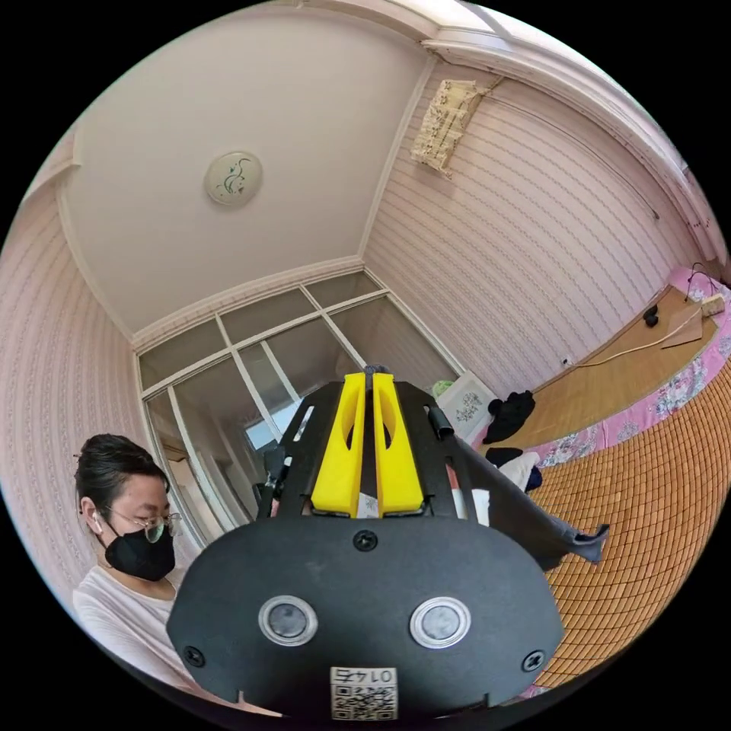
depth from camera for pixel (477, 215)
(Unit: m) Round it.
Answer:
Approximately 1.3 m
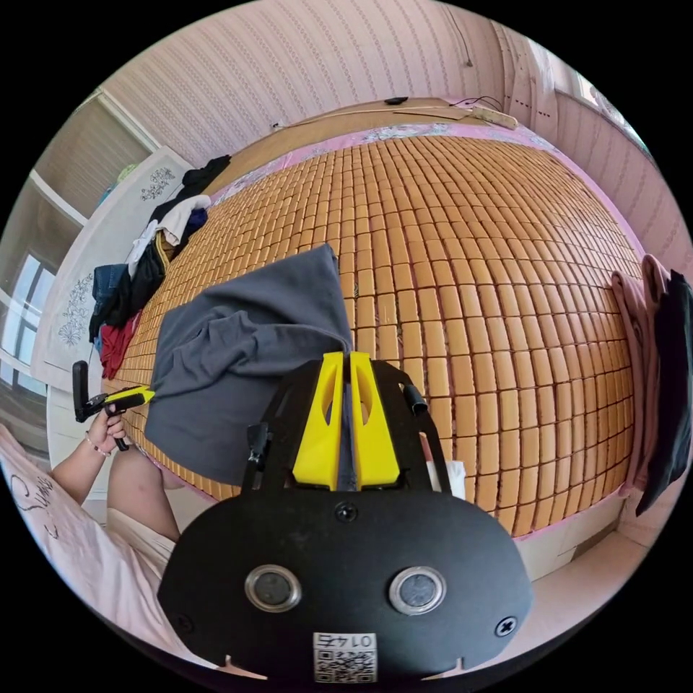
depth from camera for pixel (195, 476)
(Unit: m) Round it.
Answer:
Approximately 0.2 m
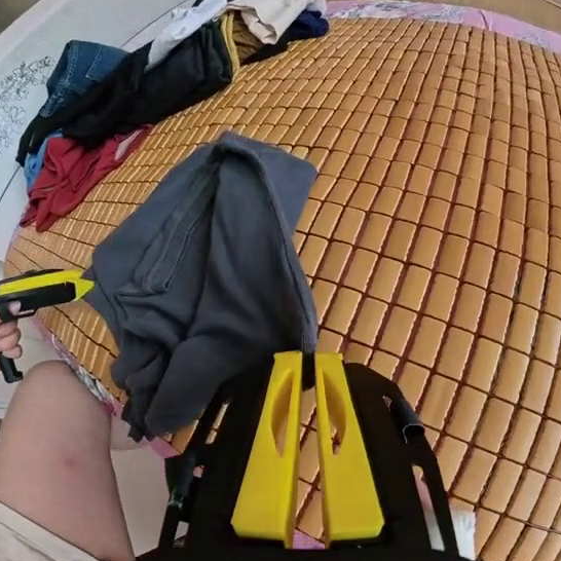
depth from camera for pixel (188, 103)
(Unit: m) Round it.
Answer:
Approximately 0.4 m
